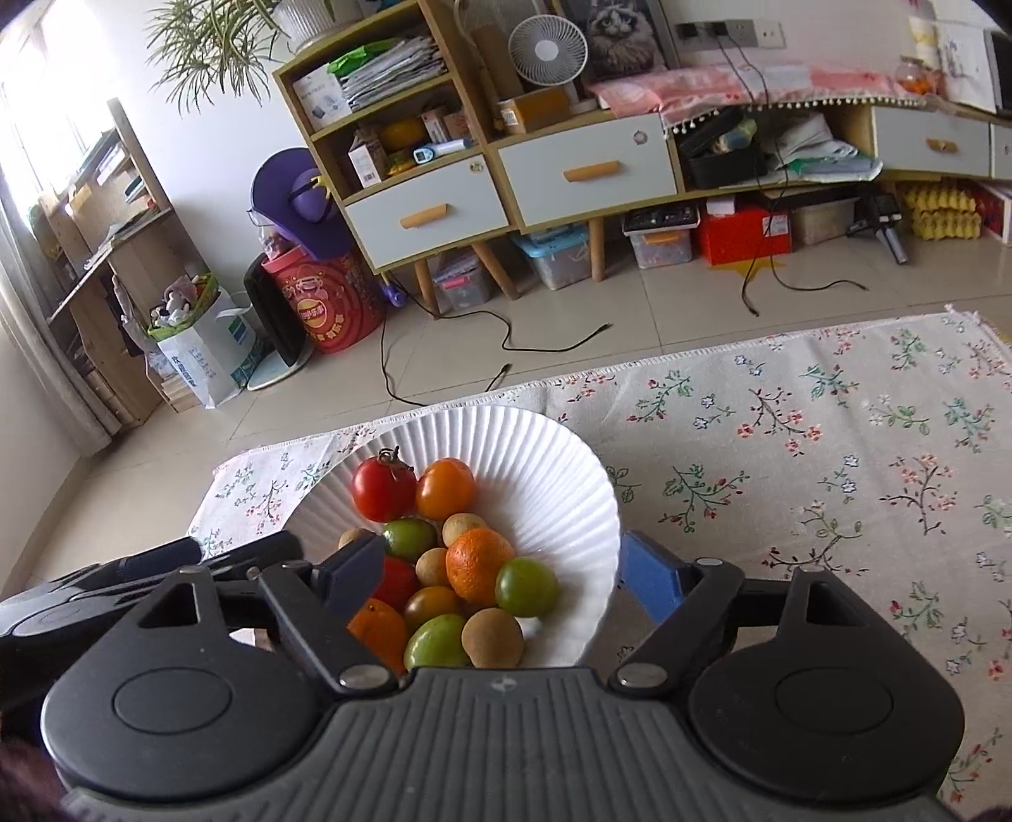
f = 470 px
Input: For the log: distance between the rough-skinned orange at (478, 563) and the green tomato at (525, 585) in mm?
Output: Best guess: 29 mm.
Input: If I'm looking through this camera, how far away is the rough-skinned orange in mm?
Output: That's 208 mm.
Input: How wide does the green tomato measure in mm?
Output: That'd be about 28 mm.
